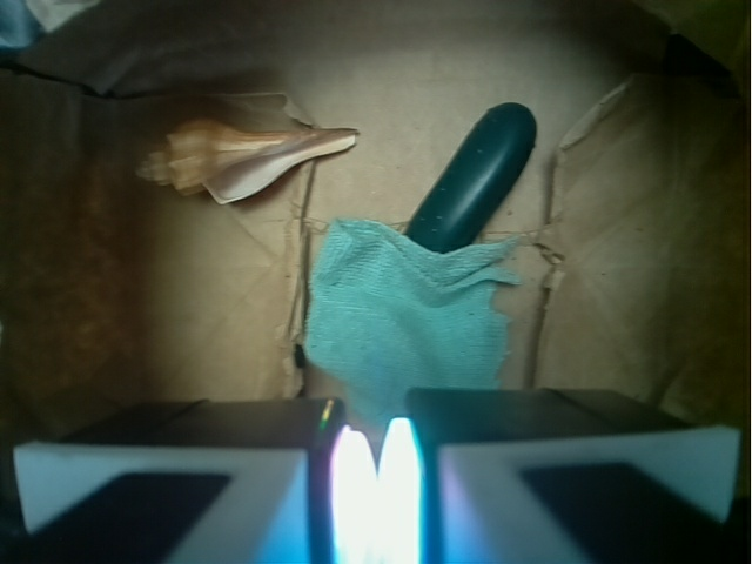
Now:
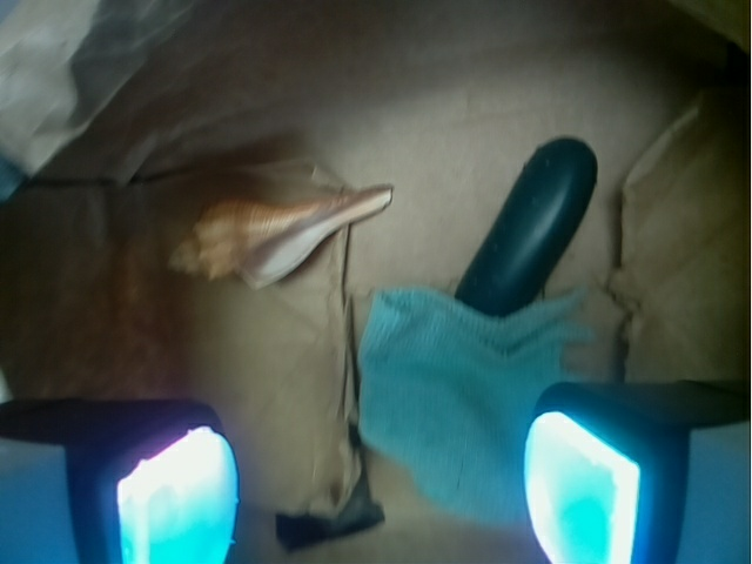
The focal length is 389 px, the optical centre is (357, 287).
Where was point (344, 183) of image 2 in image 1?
[314, 122]
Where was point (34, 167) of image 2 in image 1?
[47, 25]
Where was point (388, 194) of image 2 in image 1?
[353, 137]
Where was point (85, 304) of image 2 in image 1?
[48, 203]
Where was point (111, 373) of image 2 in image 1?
[64, 278]
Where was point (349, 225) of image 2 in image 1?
[314, 160]
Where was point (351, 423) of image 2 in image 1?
[297, 343]
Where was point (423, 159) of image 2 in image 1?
[389, 109]
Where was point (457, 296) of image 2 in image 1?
[405, 234]
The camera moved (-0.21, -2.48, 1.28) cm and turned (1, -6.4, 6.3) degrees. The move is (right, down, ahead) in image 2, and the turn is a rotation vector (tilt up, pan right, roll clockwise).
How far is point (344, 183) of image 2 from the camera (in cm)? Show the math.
In image 1: (314, 122)
Lens distortion: small
With the camera's turn undone = (314, 122) rotated by (-1, 6.4, -6.3) degrees = (341, 135)
Parallax in y = 135 - 183 = -48 px
Pixels from centre = 135 - 287 = -152 px
Depth = (focal length * move down - pixels from centre * move ahead) / parallax = (389 * (-2.48) - (-152) * 1.28) / (-48) = (-964.72 - (-194.56)) / (-48) = -770.16 / (-48) = 16.0 cm
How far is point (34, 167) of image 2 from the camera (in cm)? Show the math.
In image 1: (47, 25)
Lens distortion: too large to triangulate
Depth ≈ 6.8 cm
